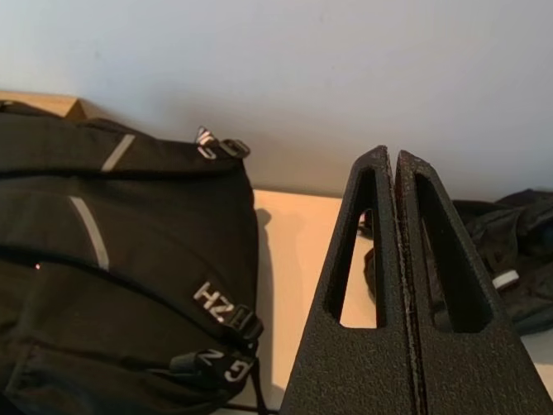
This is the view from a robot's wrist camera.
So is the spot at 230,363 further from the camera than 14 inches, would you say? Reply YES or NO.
YES

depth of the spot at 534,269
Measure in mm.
629 millimeters

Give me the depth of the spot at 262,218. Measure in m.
0.866 meters

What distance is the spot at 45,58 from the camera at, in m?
0.820 meters

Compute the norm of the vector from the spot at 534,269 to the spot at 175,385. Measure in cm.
43.2 centimeters

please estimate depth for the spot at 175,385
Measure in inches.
21.2 inches

